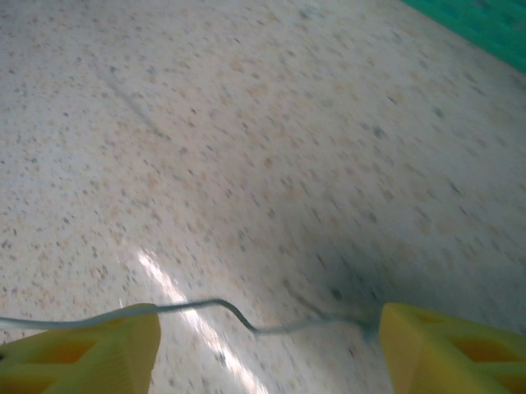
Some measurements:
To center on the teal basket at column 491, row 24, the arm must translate right.
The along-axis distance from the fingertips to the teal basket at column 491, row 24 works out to 6 cm.
